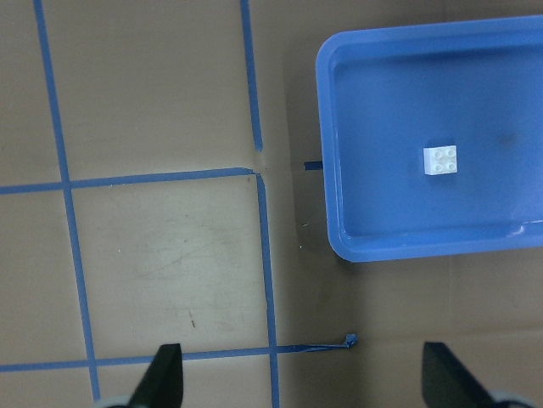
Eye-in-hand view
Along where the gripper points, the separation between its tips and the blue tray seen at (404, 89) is 34.0 cm.
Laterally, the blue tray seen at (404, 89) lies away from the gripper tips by 14.4 cm right.
